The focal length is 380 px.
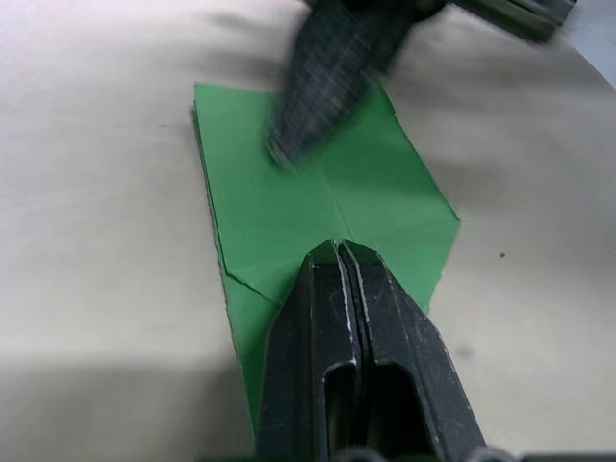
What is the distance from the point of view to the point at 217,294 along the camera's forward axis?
0.097 m

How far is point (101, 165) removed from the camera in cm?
11.6

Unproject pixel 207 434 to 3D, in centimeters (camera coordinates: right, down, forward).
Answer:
(-2.2, 4.4, 8.0)

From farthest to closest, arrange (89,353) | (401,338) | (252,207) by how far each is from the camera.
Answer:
1. (252,207)
2. (89,353)
3. (401,338)

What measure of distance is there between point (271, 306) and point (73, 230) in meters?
0.059

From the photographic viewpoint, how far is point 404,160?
0.137 metres

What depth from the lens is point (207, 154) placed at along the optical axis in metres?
0.118

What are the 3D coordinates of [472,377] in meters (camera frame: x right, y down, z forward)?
(0.042, 0.038, 0.097)

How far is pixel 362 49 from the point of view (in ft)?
0.395

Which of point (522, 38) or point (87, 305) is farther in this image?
point (522, 38)

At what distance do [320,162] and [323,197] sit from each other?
0.015 meters

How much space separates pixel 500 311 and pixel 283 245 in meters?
0.066

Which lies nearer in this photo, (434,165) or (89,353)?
(89,353)

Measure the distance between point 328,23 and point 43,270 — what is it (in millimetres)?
111

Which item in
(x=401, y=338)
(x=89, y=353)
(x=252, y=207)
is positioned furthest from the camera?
(x=252, y=207)

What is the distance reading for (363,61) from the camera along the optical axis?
0.121 m

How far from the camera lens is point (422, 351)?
2.44 inches

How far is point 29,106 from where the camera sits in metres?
0.125

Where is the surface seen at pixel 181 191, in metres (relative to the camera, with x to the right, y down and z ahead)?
(-0.038, -0.012, 0.114)

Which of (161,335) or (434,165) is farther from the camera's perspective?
(434,165)

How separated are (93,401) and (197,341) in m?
0.024

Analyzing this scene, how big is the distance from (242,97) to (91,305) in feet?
0.277

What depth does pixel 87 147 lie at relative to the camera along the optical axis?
4.69 inches
